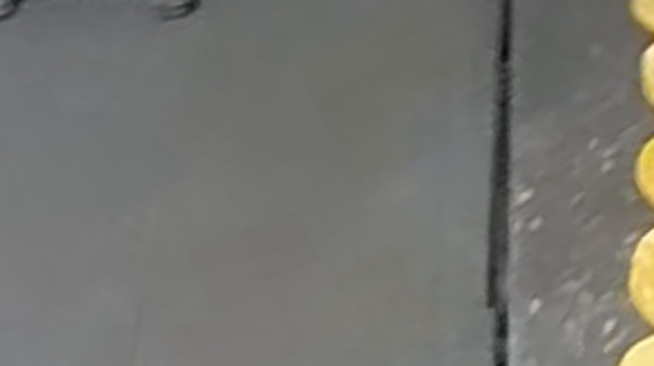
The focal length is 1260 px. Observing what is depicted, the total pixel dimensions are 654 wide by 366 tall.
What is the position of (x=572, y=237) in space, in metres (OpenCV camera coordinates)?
(0.139, 0.031, 0.714)

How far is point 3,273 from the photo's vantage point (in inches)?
82.62

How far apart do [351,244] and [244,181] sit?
20.0cm

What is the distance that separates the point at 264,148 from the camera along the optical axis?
2.009m

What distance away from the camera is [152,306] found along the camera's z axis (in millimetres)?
2088

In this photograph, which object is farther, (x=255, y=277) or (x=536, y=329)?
(x=255, y=277)

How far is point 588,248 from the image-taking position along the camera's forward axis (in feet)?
2.323

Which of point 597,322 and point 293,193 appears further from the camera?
point 293,193

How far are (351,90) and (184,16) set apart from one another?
12.31 inches

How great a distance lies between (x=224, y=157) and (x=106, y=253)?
0.867ft

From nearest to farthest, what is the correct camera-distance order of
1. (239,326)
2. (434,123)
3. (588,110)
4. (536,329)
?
1. (536,329)
2. (588,110)
3. (434,123)
4. (239,326)

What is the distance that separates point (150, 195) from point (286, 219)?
22.8 centimetres

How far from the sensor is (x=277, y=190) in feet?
6.616

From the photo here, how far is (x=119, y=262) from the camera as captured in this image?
2.080 meters

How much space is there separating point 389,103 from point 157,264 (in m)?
0.475

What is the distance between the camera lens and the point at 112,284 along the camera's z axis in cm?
208.2

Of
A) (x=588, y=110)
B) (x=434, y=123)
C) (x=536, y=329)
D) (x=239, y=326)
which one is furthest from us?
(x=239, y=326)

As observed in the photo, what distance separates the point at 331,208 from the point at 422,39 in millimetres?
305

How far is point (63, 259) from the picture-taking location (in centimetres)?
212.0

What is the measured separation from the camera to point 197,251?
80.86 inches

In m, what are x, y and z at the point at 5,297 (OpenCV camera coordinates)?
(-0.542, 0.194, 2.101)

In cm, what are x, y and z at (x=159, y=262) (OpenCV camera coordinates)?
(-27.7, 13.1, 206.9)

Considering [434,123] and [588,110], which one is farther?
[434,123]
